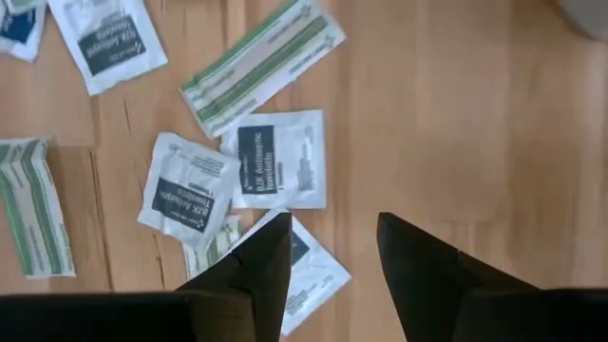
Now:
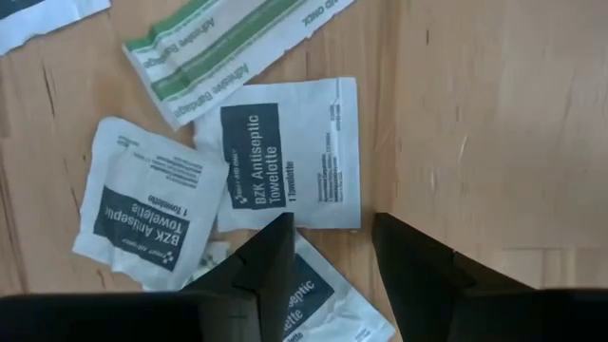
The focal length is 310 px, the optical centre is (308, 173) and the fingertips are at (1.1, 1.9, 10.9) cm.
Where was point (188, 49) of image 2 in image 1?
[218, 89]
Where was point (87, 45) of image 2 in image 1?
[154, 86]
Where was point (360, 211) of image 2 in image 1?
[326, 196]
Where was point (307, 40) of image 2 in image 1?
[291, 83]
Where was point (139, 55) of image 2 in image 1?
[188, 93]
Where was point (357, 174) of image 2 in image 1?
[324, 172]
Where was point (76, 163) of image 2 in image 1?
[142, 162]
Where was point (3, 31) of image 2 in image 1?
[103, 78]
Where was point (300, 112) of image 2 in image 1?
[287, 131]
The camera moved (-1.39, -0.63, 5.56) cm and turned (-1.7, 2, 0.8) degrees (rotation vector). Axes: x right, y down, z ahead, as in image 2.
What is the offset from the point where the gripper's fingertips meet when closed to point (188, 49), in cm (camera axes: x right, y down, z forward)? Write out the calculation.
Match in image 1: (218, 89)
Lens distortion: small
With the camera's turn undone = (218, 89) rotated by (1.7, -2, -0.8) degrees = (204, 79)
Shift in y = 79 - 49 = 30 px
Pixels from centre = 79 - 173 = -94 px
Depth = (focal length · move down - pixels from centre · move ahead) / shift = (310 · (-0.63) - (-94) · 5.56) / 30 = (-195.3 - (-522.64)) / 30 = 327.34 / 30 = 10.9 cm
Right of the camera = (x - centre x) · depth / focal length = (188 - 308) · 10.9 / 310 = -4.2 cm
Down from the camera = (y - centre y) · depth / focal length = (49 - 173) · 10.9 / 310 = -4.4 cm
Offset = (right, down, depth) - fingertips = (-4.2, -4.4, 10.9) - (1.1, 1.9, 10.9) = (-5.3, -6.3, 0.0) cm
Would closing now pinch that exact spot? no
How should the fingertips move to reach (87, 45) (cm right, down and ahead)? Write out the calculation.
Match in image 1: (154, 86)
Lens distortion: small
With the camera's turn undone = (154, 86) rotated by (1.7, -2, -0.8) degrees = (138, 77)
Shift in x = 138 - 87 = 51 px
Pixels from centre = 138 - 308 = -170 px
Depth = (focal length · move right - pixels from centre · move ahead) / shift = (310 · (-1.39) - (-170) · 5.56) / 51 = (-430.9 - (-945.2)) / 51 = 514.3 / 51 = 10.1 cm
Right of the camera = (x - centre x) · depth / focal length = (87 - 308) · 10.1 / 310 = -7.2 cm
Down from the camera = (y - centre y) · depth / focal length = (45 - 173) · 10.1 / 310 = -4.2 cm
Offset = (right, down, depth) - fingertips = (-7.2, -4.2, 10.1) - (1.1, 1.9, 10.9) = (-8.3, -6.1, -0.8) cm
Would closing now pinch that exact spot? no
